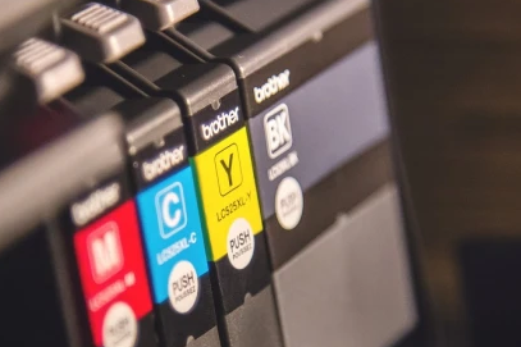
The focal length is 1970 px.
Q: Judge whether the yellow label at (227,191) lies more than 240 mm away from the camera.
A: yes
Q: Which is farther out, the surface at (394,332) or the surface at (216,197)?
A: the surface at (394,332)
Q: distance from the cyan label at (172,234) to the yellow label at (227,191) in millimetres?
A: about 14 mm
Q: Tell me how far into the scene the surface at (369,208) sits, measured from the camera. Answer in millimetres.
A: about 342 mm
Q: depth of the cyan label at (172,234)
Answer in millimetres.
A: about 296 mm
